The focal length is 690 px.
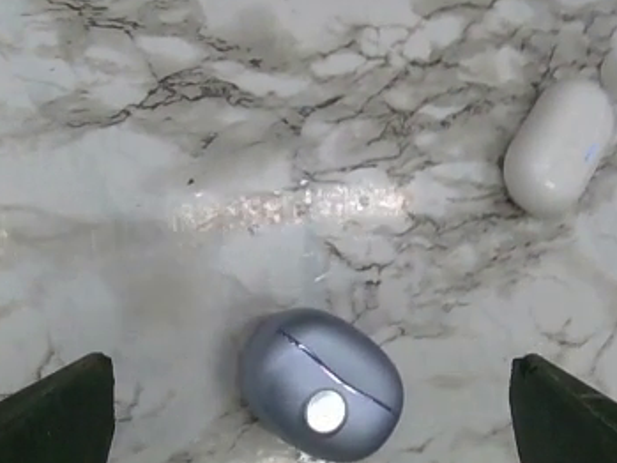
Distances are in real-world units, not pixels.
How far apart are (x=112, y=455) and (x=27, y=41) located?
143 mm

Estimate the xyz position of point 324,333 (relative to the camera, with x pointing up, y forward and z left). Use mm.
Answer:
(-36, 243, -6)

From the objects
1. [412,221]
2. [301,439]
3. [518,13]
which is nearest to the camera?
[301,439]

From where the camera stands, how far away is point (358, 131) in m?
0.284

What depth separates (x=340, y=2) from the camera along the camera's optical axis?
11.27 inches

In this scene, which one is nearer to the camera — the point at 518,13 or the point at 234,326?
the point at 234,326

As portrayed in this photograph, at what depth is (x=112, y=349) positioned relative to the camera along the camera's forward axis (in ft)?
0.791

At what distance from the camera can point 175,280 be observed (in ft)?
0.825

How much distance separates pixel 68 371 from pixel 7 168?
12.5 centimetres

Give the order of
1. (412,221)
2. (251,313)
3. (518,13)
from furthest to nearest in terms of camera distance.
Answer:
1. (518,13)
2. (412,221)
3. (251,313)

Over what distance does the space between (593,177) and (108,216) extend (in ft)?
0.735

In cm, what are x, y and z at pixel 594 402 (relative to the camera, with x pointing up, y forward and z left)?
(-2.8, 10.9, -4.7)

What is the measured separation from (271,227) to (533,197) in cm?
11.4

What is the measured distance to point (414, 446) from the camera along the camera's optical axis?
0.921 feet

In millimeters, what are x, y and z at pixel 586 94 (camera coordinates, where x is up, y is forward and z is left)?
(60, 301, -121)

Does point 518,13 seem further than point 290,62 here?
Yes

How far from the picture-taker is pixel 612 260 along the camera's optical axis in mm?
329

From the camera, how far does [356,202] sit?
0.281 metres

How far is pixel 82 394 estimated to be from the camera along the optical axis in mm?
130

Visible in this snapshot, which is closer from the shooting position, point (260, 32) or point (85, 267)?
point (85, 267)

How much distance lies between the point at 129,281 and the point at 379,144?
114 millimetres

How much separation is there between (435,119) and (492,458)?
0.492 ft

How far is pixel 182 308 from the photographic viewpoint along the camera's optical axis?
251 millimetres
